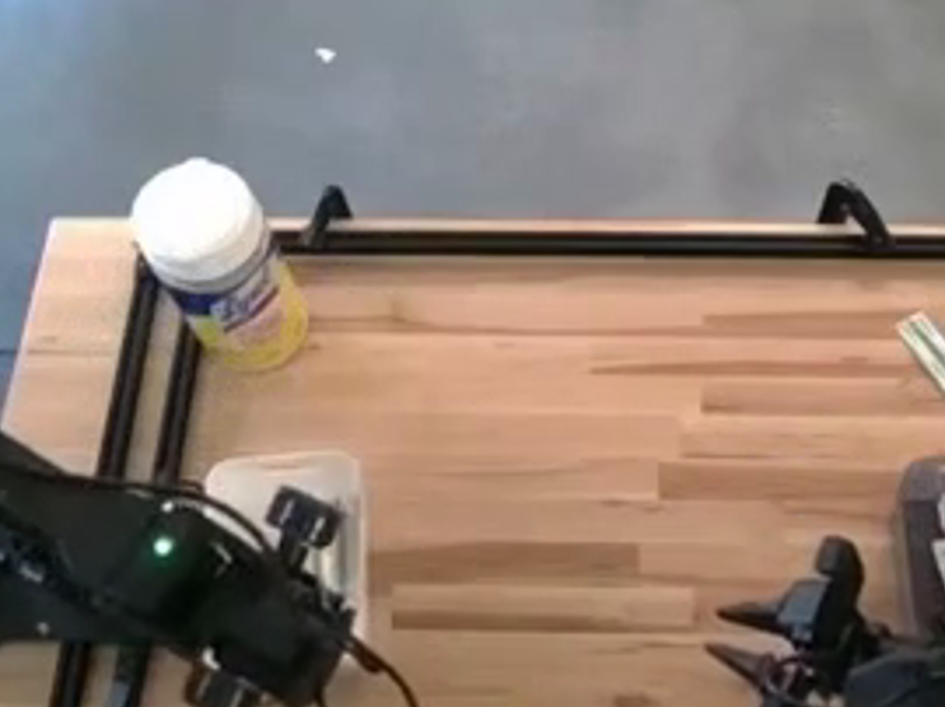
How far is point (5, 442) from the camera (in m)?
0.671
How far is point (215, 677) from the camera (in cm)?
83.7
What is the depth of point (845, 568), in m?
0.889
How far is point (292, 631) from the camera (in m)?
0.720
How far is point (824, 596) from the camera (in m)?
0.811
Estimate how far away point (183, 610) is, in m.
0.737
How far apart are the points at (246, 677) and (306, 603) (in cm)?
9.5
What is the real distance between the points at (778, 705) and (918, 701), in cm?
12.1
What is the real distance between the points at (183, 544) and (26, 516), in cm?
9.2
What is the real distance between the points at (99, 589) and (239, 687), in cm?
20.0
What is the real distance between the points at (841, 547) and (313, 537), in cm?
41.5
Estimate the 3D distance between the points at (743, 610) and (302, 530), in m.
0.357
